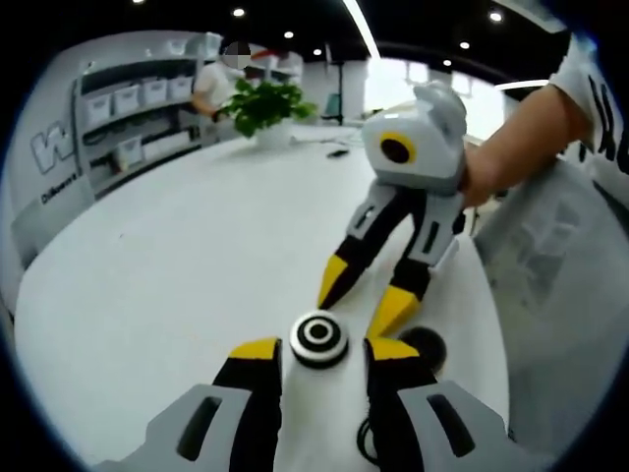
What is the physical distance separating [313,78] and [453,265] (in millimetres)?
5077

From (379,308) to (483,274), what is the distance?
17.6cm

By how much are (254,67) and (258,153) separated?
116.35 inches

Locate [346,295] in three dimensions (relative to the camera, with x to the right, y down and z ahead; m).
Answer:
(0.025, 0.050, 0.188)

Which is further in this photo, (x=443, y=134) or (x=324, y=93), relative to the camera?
(x=324, y=93)

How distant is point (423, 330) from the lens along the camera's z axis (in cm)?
13.3

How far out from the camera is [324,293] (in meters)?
0.170

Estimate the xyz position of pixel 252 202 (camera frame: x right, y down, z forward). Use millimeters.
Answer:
(-119, -70, 353)

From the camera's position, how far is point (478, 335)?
137 millimetres

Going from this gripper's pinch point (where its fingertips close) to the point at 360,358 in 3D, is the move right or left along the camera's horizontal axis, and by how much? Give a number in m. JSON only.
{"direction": "right", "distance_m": 0.027}

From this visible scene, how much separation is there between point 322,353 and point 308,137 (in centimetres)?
108.3

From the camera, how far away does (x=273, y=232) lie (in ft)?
0.896

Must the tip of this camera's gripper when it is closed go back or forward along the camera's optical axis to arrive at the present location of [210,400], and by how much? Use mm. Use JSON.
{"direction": "back", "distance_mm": 66}

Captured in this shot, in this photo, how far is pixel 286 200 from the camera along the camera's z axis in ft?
1.168

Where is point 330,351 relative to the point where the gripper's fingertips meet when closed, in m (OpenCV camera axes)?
(0.004, 0.015, 0.010)

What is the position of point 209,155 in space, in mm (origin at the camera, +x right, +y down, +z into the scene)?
(-492, -383, 789)

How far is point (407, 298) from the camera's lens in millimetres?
125

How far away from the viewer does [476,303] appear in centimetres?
16.8

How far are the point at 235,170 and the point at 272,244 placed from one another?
397 mm

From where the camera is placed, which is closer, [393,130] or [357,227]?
[393,130]

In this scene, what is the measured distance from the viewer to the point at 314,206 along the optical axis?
33.7cm

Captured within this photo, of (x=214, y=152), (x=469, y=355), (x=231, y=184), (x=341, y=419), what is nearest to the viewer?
(x=341, y=419)

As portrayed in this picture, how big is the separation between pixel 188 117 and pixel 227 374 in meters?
3.062

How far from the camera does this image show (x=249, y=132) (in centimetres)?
66.6

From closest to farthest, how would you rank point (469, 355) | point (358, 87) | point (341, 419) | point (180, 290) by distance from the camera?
point (341, 419) < point (469, 355) < point (180, 290) < point (358, 87)

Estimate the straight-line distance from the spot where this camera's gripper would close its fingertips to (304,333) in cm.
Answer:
2.5

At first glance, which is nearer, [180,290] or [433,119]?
[433,119]
